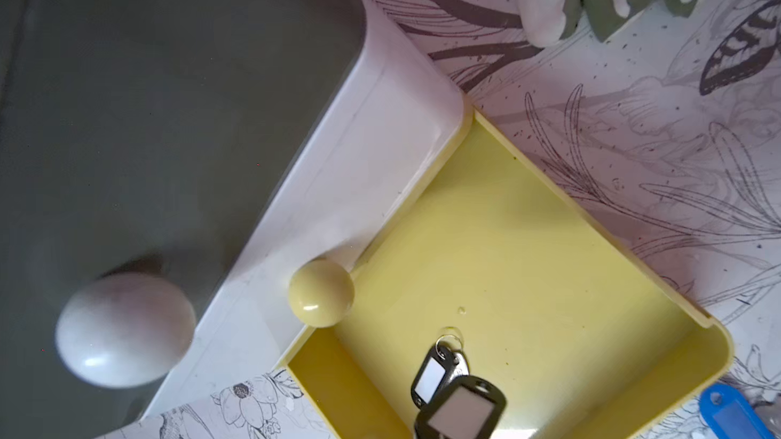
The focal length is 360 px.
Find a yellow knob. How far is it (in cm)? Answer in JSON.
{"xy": [321, 290], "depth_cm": 15.7}
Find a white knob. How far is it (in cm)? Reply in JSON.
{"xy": [124, 329], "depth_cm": 9.1}
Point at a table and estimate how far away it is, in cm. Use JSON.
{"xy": [662, 94], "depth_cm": 19.5}
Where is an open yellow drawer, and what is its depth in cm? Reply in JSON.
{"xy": [523, 243], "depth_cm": 22.8}
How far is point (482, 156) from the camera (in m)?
0.233
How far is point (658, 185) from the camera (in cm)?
19.8
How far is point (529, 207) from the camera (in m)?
0.225
